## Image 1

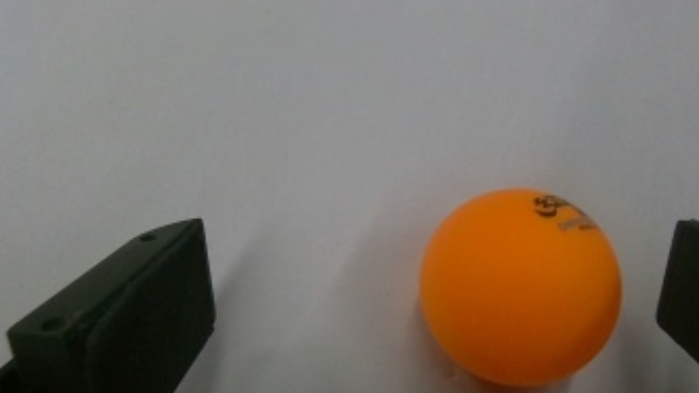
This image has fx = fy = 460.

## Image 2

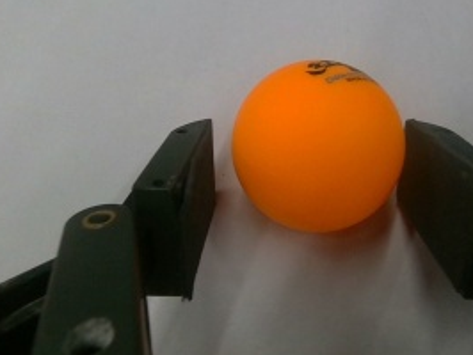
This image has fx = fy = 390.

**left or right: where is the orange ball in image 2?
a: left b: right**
b

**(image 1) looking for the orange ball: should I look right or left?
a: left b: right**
b

